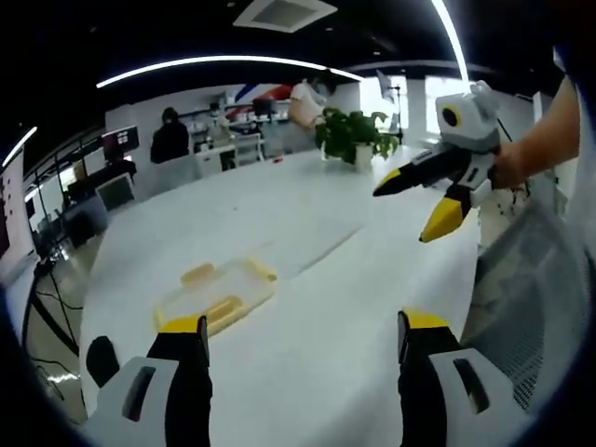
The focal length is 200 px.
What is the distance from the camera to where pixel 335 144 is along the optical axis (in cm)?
80.4

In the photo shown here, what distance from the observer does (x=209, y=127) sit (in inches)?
155.21

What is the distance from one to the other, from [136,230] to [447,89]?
19.888ft

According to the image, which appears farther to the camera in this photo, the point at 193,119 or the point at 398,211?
the point at 193,119

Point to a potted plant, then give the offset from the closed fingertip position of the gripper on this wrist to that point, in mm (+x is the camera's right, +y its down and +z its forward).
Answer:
(352, 137), offset (201, -399, 603)

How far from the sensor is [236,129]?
169.66 inches

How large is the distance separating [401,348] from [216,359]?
204 millimetres

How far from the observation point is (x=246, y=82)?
12.530 feet

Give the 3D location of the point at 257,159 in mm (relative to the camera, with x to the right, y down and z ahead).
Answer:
(-736, -1033, 3014)

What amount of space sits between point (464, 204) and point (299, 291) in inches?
9.24

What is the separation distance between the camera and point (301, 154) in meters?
1.34

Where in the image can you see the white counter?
(317, 280)

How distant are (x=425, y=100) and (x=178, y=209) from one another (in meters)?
5.83

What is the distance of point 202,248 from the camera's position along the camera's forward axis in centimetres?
38.3

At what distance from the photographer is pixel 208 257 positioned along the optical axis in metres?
0.35

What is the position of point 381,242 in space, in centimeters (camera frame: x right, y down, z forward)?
(14.9, 3.6, 35.8)

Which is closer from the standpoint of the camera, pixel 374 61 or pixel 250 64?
pixel 250 64

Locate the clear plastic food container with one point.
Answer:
(215, 293)

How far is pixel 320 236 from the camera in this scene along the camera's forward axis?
395mm

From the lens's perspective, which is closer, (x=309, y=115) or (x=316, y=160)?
(x=316, y=160)
